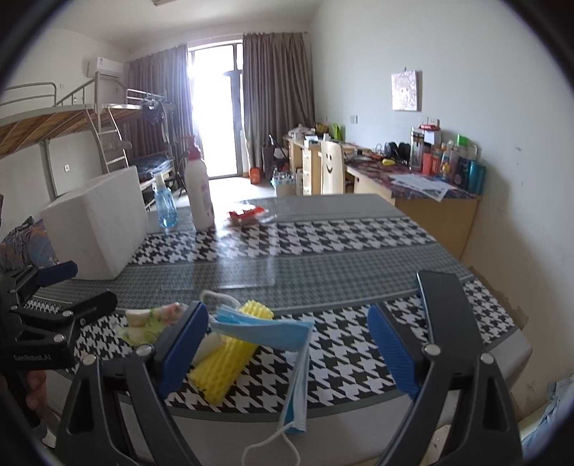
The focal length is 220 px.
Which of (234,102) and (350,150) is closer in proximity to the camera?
(350,150)

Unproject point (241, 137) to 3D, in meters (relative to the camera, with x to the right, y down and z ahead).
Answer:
(-0.782, -1.859, 3.455)

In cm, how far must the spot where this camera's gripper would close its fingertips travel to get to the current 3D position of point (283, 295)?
14.5

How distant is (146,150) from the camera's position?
3.078 m

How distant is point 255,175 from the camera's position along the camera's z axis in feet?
10.777

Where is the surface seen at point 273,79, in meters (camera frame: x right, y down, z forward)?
(-0.216, -2.737, 2.886)

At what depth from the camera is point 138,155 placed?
3.083 m

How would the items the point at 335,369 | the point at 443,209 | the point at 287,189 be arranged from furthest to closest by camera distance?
the point at 287,189 > the point at 443,209 > the point at 335,369

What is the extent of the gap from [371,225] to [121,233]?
0.486 m

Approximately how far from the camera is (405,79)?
0.980 meters

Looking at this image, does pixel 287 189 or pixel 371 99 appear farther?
pixel 287 189

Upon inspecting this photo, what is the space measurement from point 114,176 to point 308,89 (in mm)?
3758

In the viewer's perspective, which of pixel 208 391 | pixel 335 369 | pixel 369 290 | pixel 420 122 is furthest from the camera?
pixel 420 122

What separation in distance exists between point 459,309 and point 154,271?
45.1 centimetres

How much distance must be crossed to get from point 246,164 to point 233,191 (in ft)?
2.979

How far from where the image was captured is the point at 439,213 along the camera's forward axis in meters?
0.689

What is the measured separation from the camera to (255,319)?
166 mm

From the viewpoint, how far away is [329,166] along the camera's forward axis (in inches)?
45.80

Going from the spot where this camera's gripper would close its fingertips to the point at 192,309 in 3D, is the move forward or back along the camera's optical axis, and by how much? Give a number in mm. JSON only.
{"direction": "back", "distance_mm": 35}

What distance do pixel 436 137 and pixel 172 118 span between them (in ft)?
11.910

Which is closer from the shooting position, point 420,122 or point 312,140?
point 420,122

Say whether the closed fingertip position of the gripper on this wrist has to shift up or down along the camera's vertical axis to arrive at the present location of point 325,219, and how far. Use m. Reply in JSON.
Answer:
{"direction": "up", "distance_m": 0.089}

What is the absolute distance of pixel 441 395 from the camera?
0.043 metres

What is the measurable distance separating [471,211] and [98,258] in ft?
4.180

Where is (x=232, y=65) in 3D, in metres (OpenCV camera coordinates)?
(-0.944, -3.083, 2.777)

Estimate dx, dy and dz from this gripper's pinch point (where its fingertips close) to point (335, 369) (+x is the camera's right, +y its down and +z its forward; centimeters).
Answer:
(4.5, 8.1, 5.1)

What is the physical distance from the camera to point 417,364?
6.2 cm
